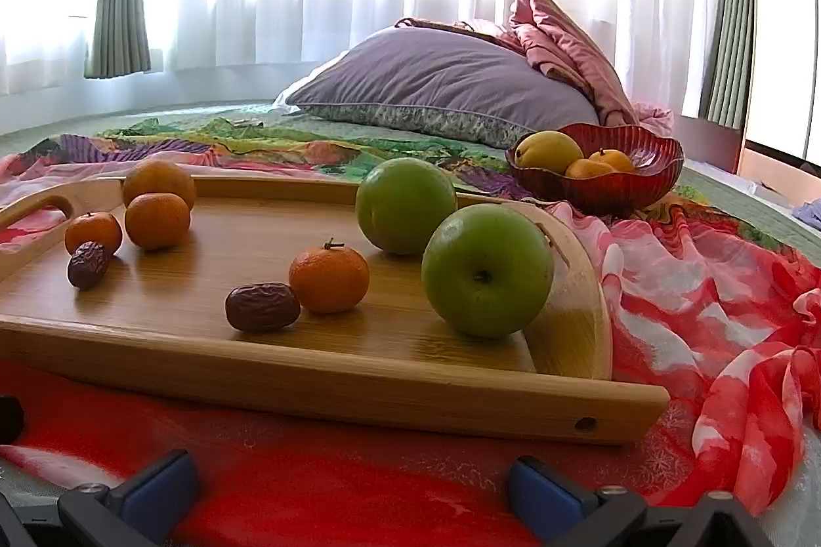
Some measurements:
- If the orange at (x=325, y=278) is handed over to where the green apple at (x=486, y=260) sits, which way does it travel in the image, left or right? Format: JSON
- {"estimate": "right"}
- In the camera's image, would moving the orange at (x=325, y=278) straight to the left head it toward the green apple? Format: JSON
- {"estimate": "no"}
